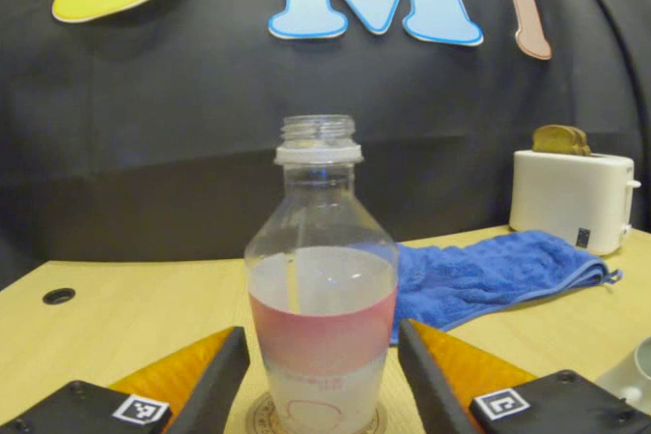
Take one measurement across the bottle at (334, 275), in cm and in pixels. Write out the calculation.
Real span ≈ 5.4 cm
Endpoints: (248, 287), (395, 268)
Apparent span = √((395 − 248)² + (287 − 268)²) = 148 px
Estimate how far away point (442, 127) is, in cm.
47.2
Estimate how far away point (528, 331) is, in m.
0.222
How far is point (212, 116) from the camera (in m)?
0.409
